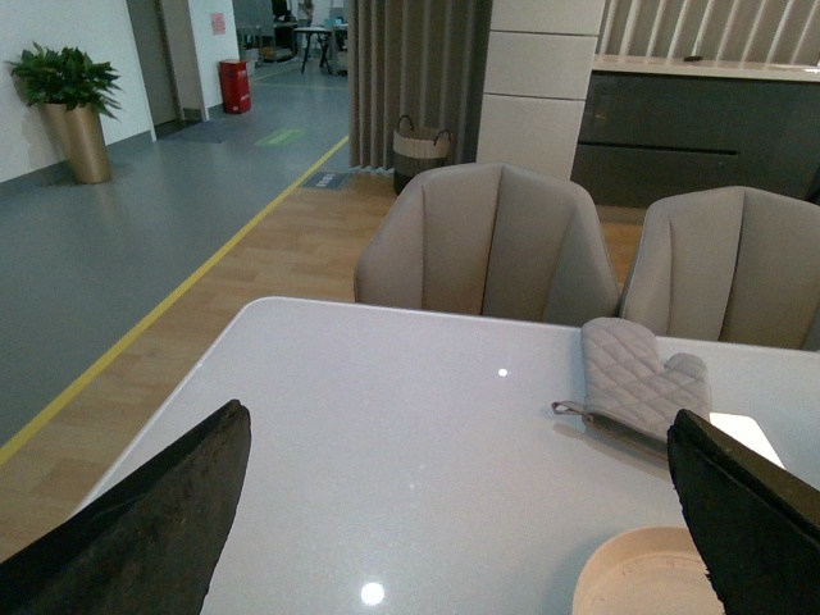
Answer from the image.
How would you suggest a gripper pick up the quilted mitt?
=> Pinch a fold of the fabric
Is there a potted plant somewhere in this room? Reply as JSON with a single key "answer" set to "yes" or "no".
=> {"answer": "yes"}
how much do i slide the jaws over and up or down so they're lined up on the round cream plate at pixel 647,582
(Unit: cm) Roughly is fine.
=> right 19 centimetres, then down 33 centimetres
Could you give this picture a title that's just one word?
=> Tabletop
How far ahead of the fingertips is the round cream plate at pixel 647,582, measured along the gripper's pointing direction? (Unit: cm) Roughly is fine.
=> approximately 17 centimetres
